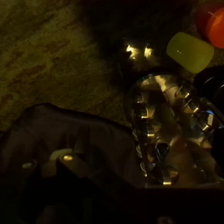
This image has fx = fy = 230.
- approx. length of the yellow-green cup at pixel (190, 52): 10.2 cm
